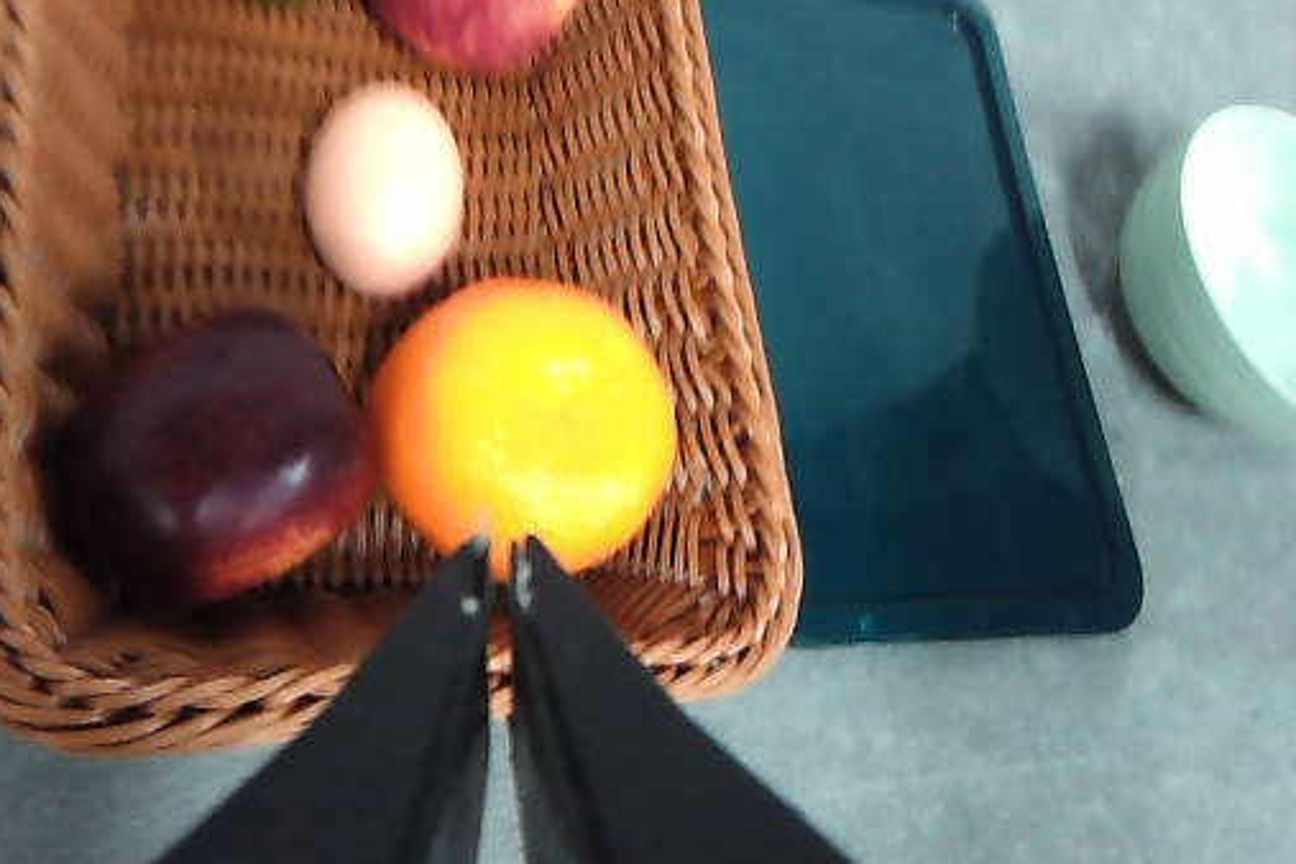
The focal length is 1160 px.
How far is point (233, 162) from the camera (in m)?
0.334
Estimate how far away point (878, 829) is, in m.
0.346
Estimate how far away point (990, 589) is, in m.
0.393
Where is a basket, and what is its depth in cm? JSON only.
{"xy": [72, 195], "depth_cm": 28.2}
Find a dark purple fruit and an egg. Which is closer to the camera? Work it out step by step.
Dark purple fruit: pixel (210, 458), depth ≈ 24.0 cm
Egg: pixel (382, 185), depth ≈ 30.7 cm
Depths: 24.0 < 30.7
Answer: dark purple fruit
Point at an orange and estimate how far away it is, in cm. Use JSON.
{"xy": [522, 420], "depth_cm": 27.0}
